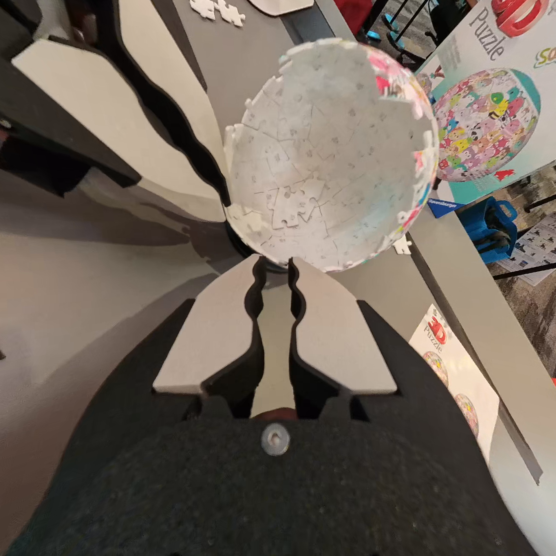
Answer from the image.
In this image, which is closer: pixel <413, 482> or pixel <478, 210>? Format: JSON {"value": "pixel <413, 482>"}
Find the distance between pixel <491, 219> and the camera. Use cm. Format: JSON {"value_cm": 162.3}
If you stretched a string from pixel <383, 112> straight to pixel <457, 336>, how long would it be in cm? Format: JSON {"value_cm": 29.5}
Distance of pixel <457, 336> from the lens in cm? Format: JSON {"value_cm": 29.1}
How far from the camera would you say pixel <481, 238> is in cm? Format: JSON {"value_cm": 151.7}
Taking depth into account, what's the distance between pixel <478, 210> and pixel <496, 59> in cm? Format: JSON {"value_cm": 176.6}
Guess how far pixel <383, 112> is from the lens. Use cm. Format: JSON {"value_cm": 10.8}
